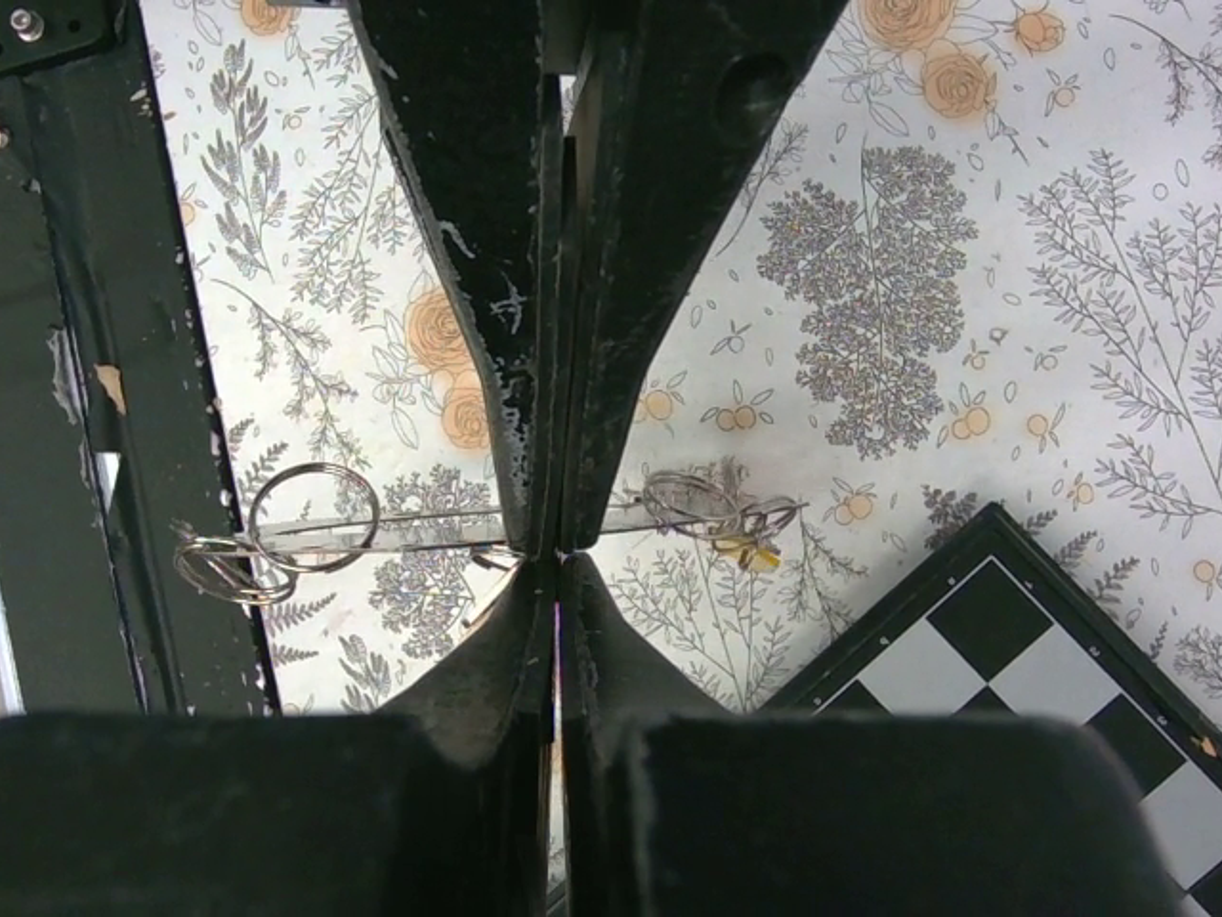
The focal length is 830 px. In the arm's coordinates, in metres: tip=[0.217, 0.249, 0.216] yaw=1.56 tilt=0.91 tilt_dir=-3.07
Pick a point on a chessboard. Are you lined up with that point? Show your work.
Chessboard: at (986, 640)
Where the gripper would land if lowered vertically: (618, 526)
Error right in the image ≈ 0.144 m
Error up in the image ≈ -0.044 m
Image right, in the arm's axes = (cos(yaw), sin(yaw)) = (cos(1.56), sin(1.56)) = (0.011, 1.000)
Image up, in the arm's axes = (-sin(yaw), cos(yaw)) = (-1.000, 0.011)
Move = error right * image right + error up * image up = 0.144 * (0.011, 1.000) + (-0.044) * (-1.000, 0.011) = (0.046, 0.144) m
New position = tip + move = (0.217, 0.249) + (0.046, 0.144) = (0.263, 0.393) m
Distance to move = sqrt(0.046^2 + 0.144^2) = 0.151 m
Lined up (within 0.02 m)? 0.151 >= 0.02, so no
